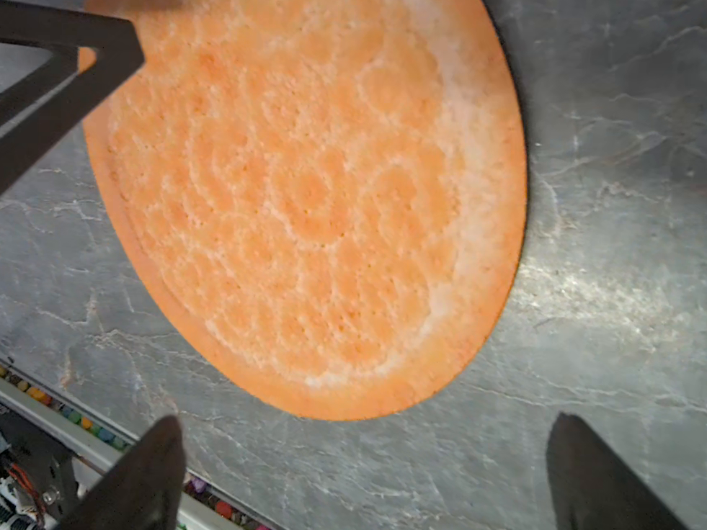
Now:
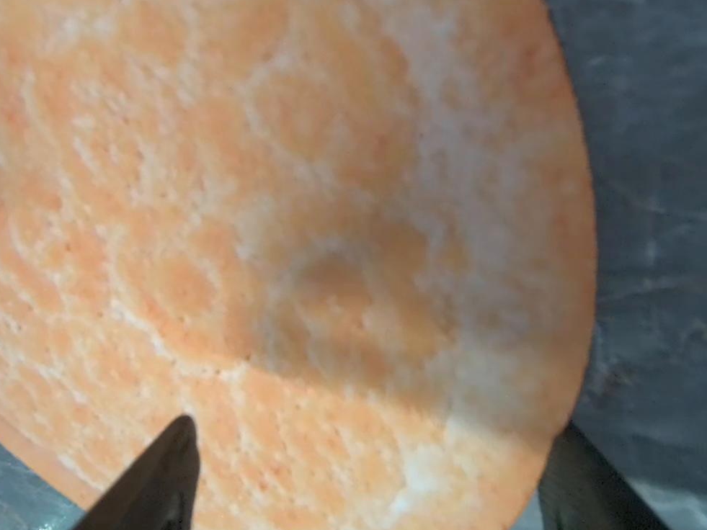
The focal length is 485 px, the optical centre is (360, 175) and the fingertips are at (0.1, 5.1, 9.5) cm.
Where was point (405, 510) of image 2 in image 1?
[428, 332]
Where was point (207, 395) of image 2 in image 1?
[313, 263]
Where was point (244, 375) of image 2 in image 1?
[338, 246]
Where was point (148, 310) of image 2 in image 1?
[286, 206]
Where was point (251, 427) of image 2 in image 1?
[338, 283]
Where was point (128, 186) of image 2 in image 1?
[288, 129]
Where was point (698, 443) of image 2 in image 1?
[617, 263]
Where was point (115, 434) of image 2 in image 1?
[249, 299]
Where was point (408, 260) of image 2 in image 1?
[435, 167]
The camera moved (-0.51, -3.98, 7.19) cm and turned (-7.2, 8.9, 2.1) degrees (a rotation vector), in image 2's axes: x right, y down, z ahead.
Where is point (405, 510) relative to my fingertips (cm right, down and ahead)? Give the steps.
Match in image 1: (428, 332)
Lens distortion: small
Corrected for the turn = (428, 332) rotated by (7.2, -8.9, -2.1) degrees = (356, 265)
Parallax in y = 265 - 510 = -245 px
Pixels from centre = 265 - 175 = 90 px
Depth = (focal length · move down - pixels from centre · move ahead) / parallax = (485 · (-3.98) - 90 · 7.19) / (-245) = (-1930.3 - 647.1) / (-245) = -2577.4 / (-245) = 10.5 cm
Right of the camera ≈ 1.0 cm
Down from the camera ≈ 6.8 cm
Offset = (right, down, depth) - fingertips = (1.0, 6.8, 10.5) - (0.1, 5.1, 9.5) = (0.9, 1.7, 1.0) cm
Between the fingers? no
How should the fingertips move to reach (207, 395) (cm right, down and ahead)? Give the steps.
Match in image 1: (313, 263)
Lens distortion: small
Corrected for the turn = (313, 263) rotated by (7.2, -8.9, -2.1) degrees = (239, 206)
Parallax in y = 206 - 395 = -189 px
Pixels from centre = 206 - 175 = 31 px
Depth = (focal length · move down - pixels from centre · move ahead) / parallax = (485 · (-3.98) - 31 · 7.19) / (-189) = (-1930.3 - 222.89) / (-189) = -2153.19 / (-189) = 11.4 cm
Right of the camera ≈ -3.6 cm
Down from the camera ≈ 4.8 cm
Offset = (right, down, depth) - fingertips = (-3.6, 4.8, 11.4) - (0.1, 5.1, 9.5) = (-3.7, -0.3, 1.9) cm
Between the fingers? no
